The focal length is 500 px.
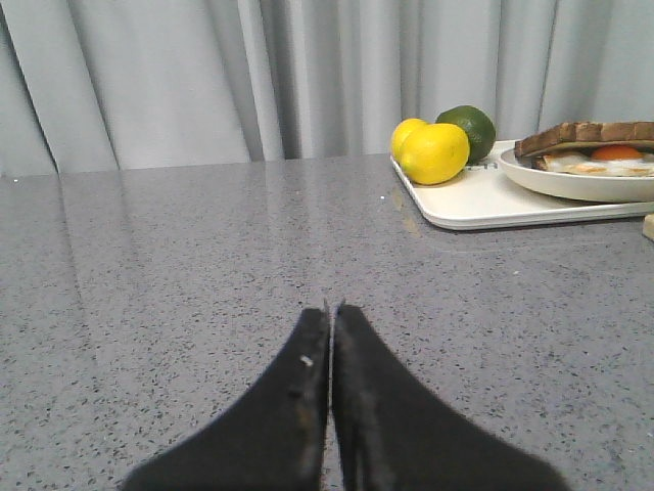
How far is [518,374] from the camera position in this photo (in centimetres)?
24.4

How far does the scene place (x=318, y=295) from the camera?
0.335 m

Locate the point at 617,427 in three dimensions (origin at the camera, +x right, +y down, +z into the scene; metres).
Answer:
(0.120, 0.085, 0.209)

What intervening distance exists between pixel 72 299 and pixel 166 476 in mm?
348

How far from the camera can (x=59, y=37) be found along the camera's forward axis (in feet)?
2.102

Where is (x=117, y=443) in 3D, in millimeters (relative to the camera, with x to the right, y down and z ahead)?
(-94, 98, 224)

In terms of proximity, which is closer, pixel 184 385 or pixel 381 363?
pixel 381 363

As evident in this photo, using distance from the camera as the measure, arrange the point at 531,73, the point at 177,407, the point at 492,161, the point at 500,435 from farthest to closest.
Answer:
1. the point at 531,73
2. the point at 492,161
3. the point at 177,407
4. the point at 500,435

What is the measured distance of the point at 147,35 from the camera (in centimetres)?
64.8

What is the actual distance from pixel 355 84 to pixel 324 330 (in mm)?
639

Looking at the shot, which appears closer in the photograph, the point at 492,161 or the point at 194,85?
the point at 492,161

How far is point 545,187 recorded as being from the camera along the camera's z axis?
44.4cm

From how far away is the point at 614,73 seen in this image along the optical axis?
717mm

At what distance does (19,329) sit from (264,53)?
471 mm

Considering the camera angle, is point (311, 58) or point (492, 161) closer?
point (492, 161)

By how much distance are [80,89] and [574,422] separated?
2.220 feet

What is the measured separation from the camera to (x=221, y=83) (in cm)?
68.1

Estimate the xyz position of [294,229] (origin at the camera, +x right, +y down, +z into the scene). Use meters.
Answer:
(-0.030, 0.006, 0.458)

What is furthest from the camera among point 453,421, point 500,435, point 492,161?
point 492,161

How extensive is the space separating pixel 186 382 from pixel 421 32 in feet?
1.919

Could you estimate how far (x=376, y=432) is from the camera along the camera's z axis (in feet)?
0.226

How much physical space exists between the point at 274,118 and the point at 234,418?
66.3 centimetres

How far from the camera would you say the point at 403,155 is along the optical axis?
53.4 cm
